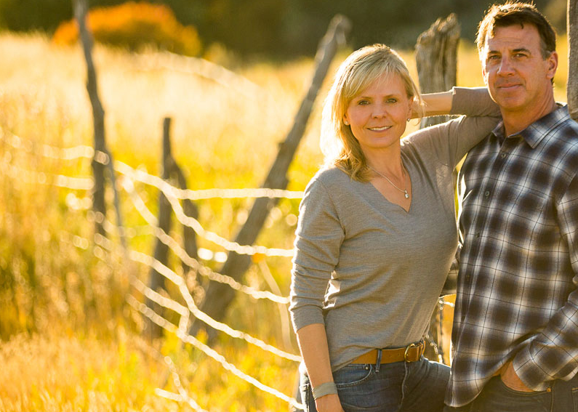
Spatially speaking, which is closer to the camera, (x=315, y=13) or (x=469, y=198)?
(x=469, y=198)

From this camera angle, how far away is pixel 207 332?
32.1 feet

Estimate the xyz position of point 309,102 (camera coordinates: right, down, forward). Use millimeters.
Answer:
(126, -640, 9189)

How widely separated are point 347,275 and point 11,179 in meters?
8.23

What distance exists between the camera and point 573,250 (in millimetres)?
4154

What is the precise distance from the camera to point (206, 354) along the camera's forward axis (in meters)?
9.25

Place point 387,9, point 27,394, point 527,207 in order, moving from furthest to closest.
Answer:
point 387,9 → point 27,394 → point 527,207

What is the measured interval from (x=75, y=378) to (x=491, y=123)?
3.63 meters

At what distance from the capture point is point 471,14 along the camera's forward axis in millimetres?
60326

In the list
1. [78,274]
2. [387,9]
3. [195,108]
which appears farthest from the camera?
[387,9]

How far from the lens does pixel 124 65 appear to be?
3275 cm

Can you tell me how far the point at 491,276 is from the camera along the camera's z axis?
445 centimetres

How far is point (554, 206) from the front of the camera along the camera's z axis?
427 centimetres

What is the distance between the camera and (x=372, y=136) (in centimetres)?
458

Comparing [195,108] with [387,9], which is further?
[387,9]

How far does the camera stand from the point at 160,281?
10.5 meters

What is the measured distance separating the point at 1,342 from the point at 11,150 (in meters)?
4.48

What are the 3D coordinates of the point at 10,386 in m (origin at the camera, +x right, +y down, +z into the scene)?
(-1.42, 0.92, 7.61)

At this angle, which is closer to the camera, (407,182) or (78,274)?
(407,182)

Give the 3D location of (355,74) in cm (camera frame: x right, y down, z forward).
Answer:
(20, -40, 457)

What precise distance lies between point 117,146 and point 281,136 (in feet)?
7.56

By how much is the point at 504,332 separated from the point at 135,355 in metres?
4.81

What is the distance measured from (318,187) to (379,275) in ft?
1.06
